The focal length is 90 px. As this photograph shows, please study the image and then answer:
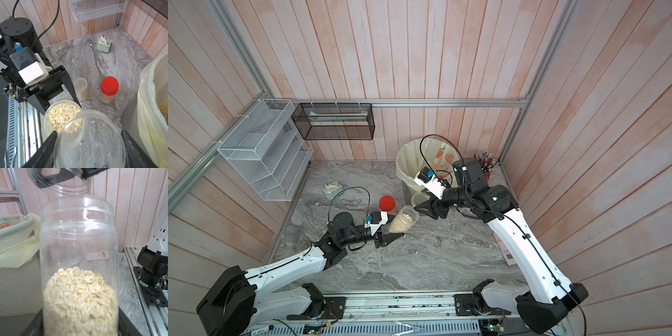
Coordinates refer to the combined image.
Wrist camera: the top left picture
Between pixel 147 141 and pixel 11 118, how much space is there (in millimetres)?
539

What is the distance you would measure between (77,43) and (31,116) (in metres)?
0.508

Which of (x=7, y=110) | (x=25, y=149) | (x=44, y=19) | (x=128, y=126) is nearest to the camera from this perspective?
(x=128, y=126)

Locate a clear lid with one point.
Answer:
(89,139)

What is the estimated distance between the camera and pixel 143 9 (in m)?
0.543

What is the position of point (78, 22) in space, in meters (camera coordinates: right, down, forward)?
(-0.031, -0.346, 0.561)

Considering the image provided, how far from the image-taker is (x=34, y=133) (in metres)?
0.421

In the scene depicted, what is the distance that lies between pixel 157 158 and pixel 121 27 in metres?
0.843

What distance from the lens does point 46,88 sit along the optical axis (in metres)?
0.219

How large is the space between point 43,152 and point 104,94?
32.1 centimetres

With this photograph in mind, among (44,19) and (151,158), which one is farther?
(44,19)

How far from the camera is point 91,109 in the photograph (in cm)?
45.1

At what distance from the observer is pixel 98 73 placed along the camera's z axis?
0.541 meters

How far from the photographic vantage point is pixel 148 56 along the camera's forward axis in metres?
0.571

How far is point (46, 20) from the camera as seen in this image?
629 mm

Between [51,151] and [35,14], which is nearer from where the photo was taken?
[51,151]

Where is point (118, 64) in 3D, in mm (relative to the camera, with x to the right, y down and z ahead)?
(210, -110, 560)

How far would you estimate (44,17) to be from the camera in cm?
61.0
